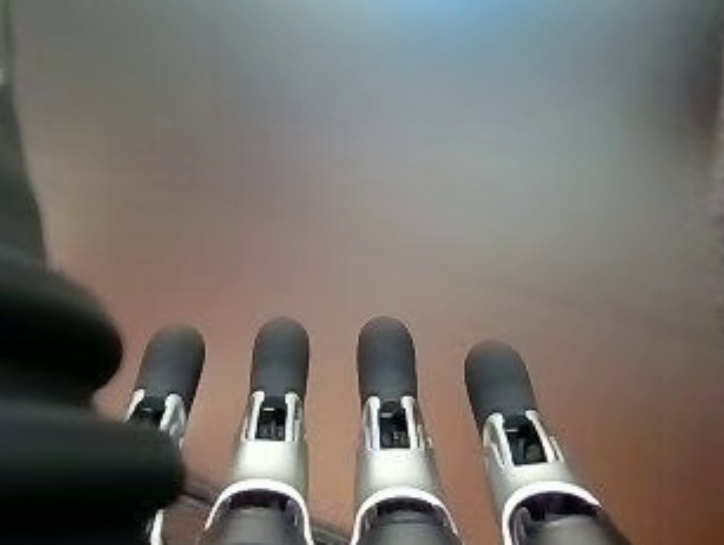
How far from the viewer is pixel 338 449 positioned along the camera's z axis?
1.01 m

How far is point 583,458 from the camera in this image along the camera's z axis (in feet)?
2.99

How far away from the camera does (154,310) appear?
3.454 feet

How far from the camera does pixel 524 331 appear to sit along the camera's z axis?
89.8cm
